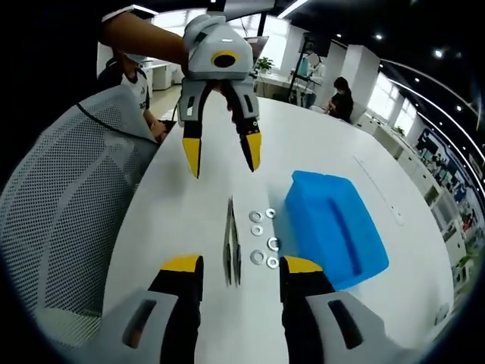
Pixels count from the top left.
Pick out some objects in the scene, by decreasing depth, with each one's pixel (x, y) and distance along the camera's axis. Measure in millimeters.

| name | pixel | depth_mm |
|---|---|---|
| green potted plant | [264, 64] | 2464 |
| gray mesh chair | [358, 110] | 1667 |
| metal washer | [270, 213] | 227 |
| blue plastic bin | [333, 228] | 223 |
| metal washer | [255, 216] | 220 |
| metal washer | [257, 230] | 205 |
| metal washer | [273, 243] | 194 |
| metal washer | [272, 262] | 175 |
| metal tweezers | [234, 261] | 169 |

